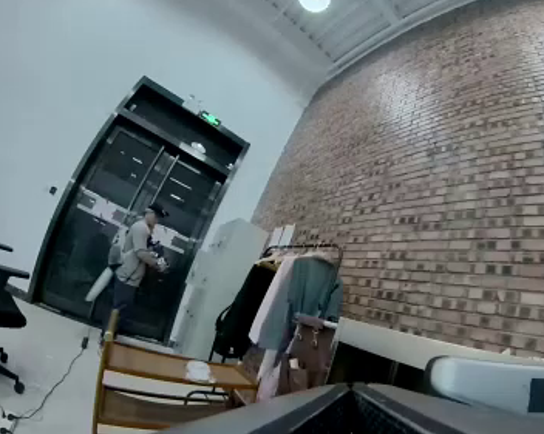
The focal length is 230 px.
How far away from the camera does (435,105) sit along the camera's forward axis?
5.308 ft

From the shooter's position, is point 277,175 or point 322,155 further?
point 277,175

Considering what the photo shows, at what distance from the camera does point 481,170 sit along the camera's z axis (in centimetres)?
100.3

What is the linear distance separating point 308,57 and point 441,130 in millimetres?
4446

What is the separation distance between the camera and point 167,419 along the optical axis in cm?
79.3

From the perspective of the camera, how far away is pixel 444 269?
92.5 centimetres

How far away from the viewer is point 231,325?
1797 millimetres

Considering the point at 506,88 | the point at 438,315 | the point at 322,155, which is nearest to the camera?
the point at 438,315

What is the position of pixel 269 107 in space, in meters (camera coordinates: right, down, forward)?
(-0.107, -2.006, 4.367)

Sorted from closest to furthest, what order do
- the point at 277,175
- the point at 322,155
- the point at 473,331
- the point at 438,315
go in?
the point at 473,331 → the point at 438,315 → the point at 322,155 → the point at 277,175

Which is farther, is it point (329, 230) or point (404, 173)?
point (329, 230)

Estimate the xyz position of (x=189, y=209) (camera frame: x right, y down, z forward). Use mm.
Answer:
(-1249, -138, 3697)

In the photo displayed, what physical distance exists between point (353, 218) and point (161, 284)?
287.5 centimetres

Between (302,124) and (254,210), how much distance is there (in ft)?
5.970

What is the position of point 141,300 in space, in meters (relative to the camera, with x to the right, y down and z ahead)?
(-1.889, 1.064, 3.148)

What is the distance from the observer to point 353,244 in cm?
159.8

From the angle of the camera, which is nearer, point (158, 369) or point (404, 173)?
point (158, 369)

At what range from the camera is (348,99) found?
3.178m

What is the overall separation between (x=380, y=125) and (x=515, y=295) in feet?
6.445

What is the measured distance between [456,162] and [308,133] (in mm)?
2780

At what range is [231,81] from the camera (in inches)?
158.88

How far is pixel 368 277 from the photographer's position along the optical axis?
4.341 ft

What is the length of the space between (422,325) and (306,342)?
0.594 meters
